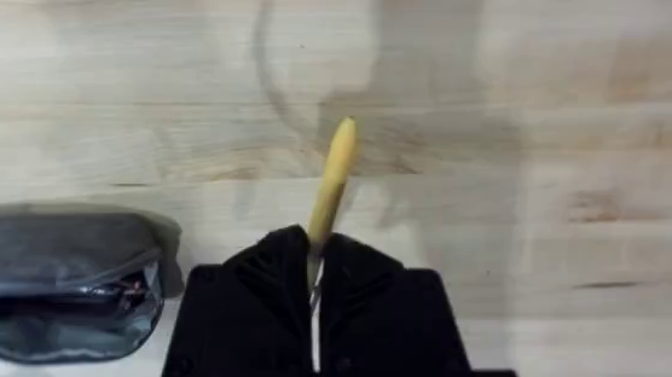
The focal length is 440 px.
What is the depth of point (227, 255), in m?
0.38
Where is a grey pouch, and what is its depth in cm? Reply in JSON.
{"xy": [42, 291], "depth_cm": 30.1}
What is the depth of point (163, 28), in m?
0.31
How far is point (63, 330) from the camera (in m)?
0.35
